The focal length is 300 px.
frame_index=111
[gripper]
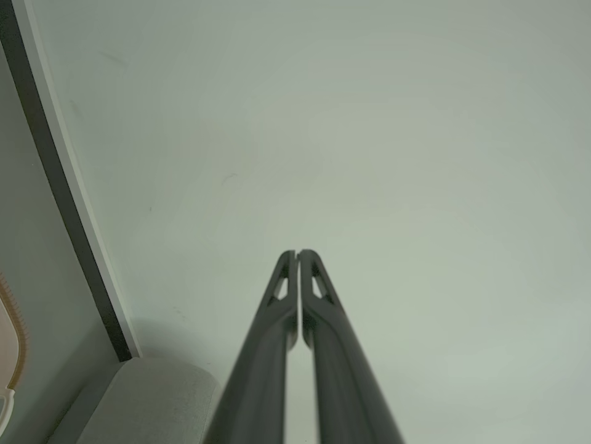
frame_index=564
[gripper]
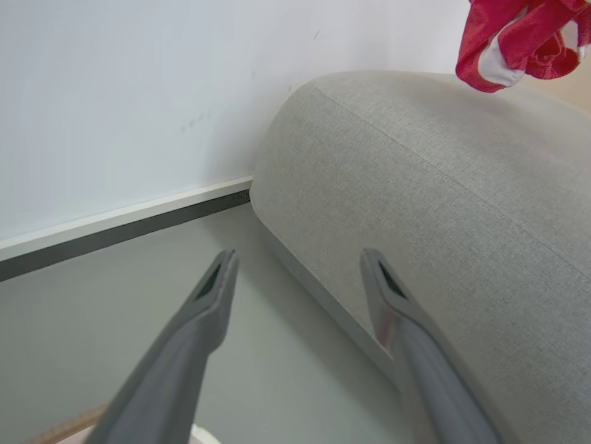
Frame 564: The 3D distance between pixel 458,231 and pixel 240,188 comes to 45 centimetres.
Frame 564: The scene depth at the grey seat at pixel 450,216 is 30 centimetres.
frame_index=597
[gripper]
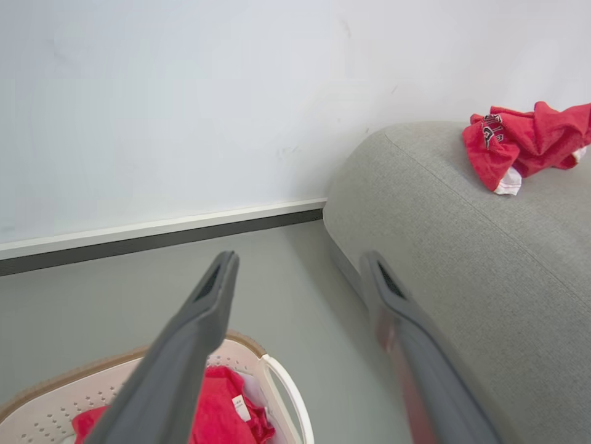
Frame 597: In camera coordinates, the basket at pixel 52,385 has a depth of 28 centimetres.
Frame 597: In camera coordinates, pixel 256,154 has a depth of 60 centimetres.
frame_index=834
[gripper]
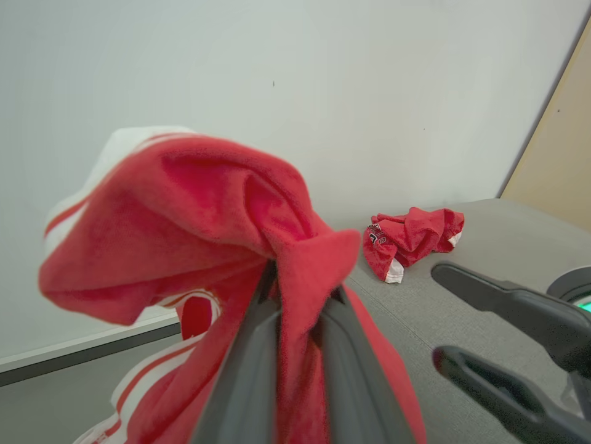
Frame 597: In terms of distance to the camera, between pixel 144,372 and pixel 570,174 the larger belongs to pixel 570,174.
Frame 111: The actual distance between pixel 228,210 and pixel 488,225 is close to 56 centimetres.
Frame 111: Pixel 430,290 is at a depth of 72 centimetres.
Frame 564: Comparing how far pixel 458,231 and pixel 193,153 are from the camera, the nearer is pixel 458,231.
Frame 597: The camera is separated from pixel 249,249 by 69 centimetres.
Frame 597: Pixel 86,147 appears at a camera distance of 45 centimetres.
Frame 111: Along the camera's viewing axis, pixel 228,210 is 63 centimetres out.
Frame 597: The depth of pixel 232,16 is 43 centimetres.
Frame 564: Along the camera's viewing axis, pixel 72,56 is 32 centimetres out.
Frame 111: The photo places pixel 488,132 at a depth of 56 centimetres.
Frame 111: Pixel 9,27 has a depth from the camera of 48 centimetres.
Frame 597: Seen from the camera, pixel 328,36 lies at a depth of 51 centimetres.
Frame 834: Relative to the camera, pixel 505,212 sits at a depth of 88 centimetres.
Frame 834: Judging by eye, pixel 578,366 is 13 centimetres from the camera.
